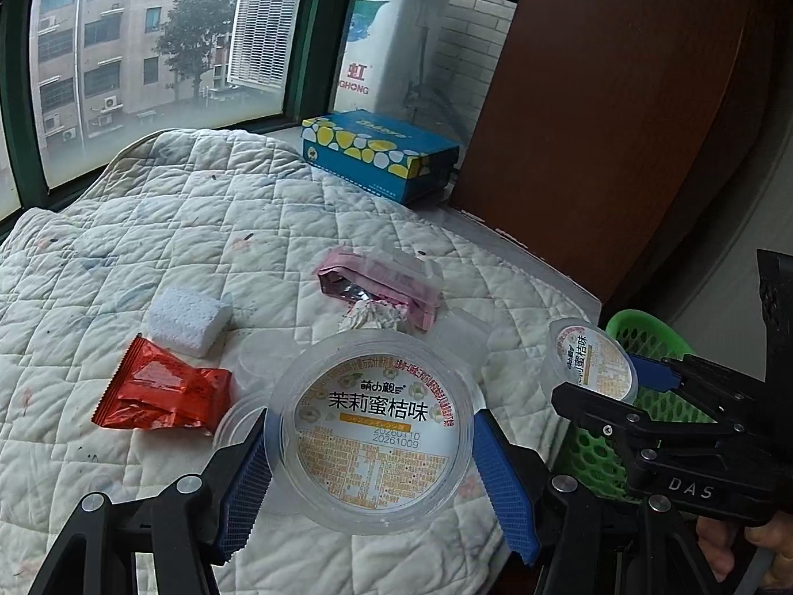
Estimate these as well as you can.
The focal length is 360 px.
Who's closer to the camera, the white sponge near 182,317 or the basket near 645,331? The white sponge.
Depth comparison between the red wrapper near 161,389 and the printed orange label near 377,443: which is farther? The red wrapper.
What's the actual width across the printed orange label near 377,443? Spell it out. Two inches.
